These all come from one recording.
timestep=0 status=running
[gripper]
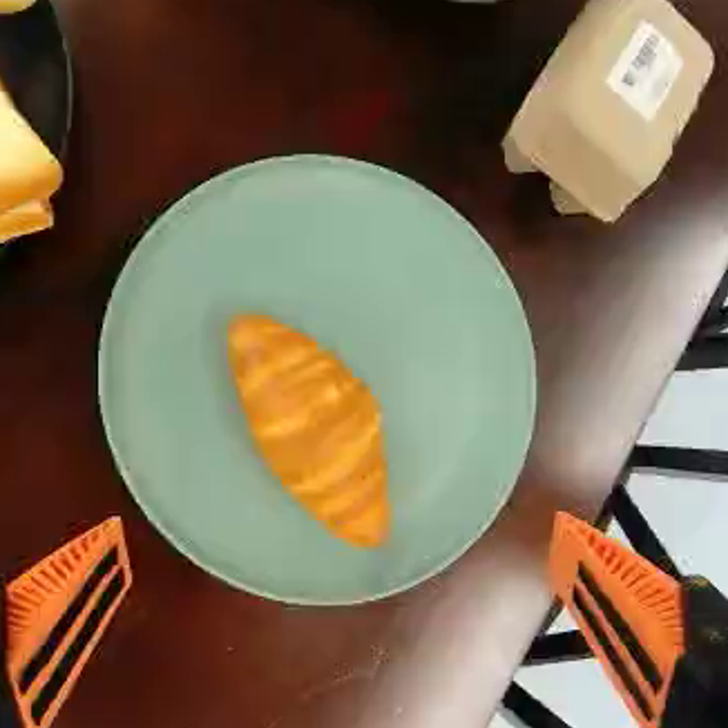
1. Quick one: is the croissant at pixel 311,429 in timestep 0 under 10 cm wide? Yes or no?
yes
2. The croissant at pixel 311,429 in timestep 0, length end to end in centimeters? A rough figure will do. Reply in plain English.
From one end to the other, the croissant at pixel 311,429 in timestep 0 is roughly 12 cm.
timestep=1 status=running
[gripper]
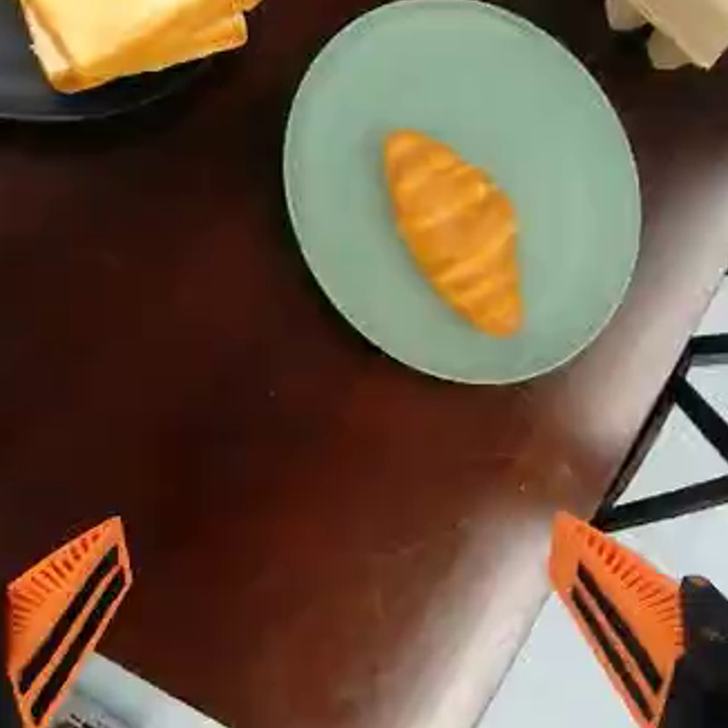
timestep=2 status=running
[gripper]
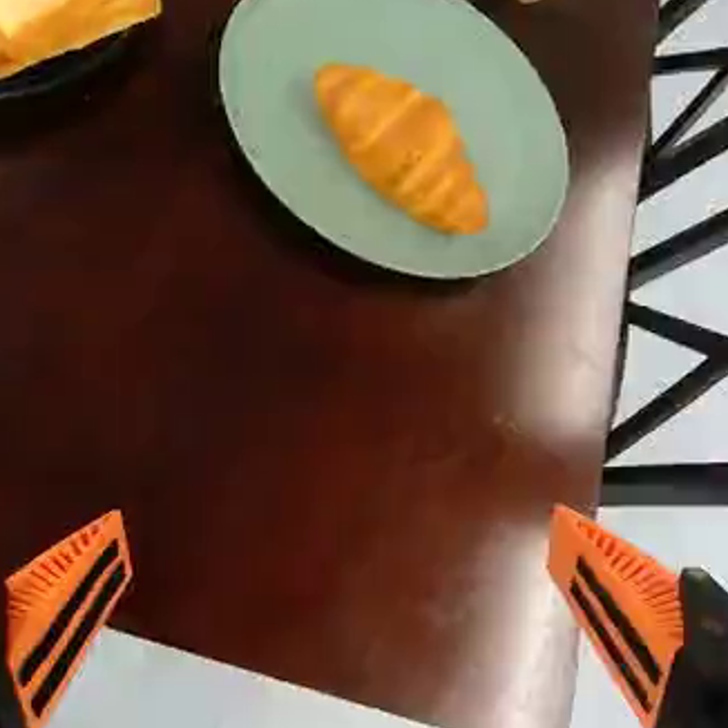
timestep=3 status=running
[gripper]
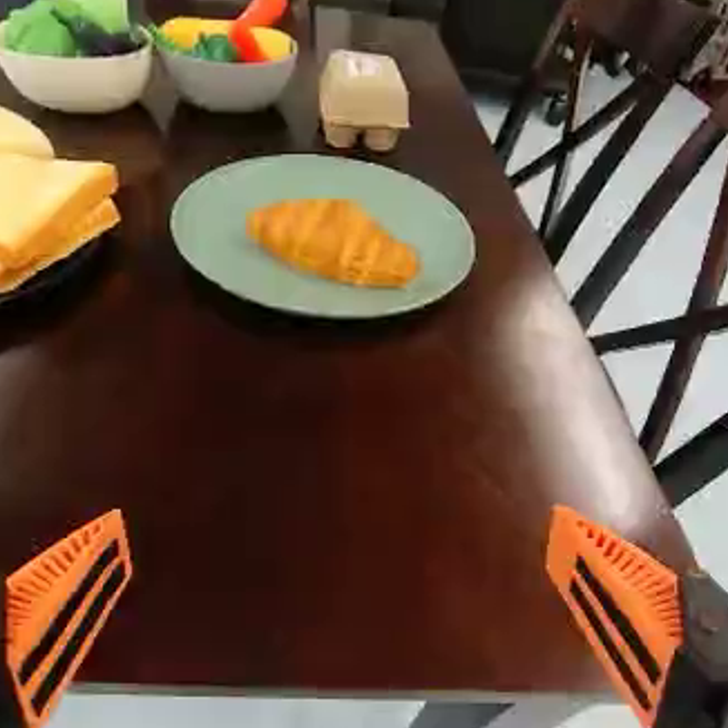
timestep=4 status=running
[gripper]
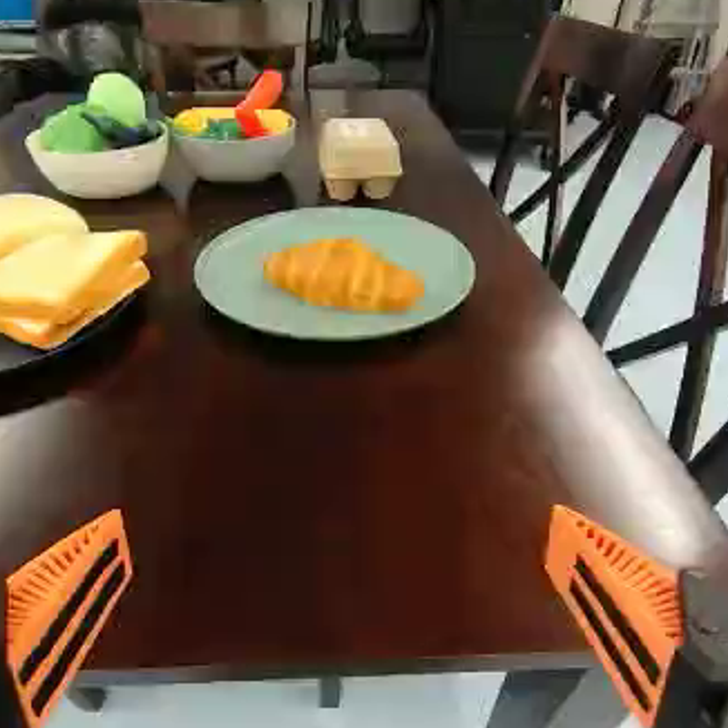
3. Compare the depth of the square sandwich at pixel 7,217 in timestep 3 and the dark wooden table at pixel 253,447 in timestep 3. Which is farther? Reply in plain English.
Out of the square sandwich at pixel 7,217 in timestep 3 and the dark wooden table at pixel 253,447 in timestep 3, the one further from the camera is the square sandwich.
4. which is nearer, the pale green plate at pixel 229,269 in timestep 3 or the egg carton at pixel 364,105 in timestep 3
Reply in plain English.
The pale green plate at pixel 229,269 in timestep 3 and the egg carton at pixel 364,105 in timestep 3 differ in depth, and the closer of them is the pale green plate.
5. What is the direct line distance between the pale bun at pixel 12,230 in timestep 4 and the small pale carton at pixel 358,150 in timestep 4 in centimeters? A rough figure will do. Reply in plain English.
Measured point to point, the pale bun at pixel 12,230 in timestep 4 and the small pale carton at pixel 358,150 in timestep 4 are 37 cm apart.
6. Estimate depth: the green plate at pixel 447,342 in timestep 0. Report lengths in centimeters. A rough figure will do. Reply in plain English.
The camera sees the green plate at pixel 447,342 in timestep 0 at a depth of 33 cm.
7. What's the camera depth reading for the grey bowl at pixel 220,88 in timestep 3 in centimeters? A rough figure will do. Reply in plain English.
From where the picture was taken, the grey bowl at pixel 220,88 in timestep 3 is about 58 cm away.
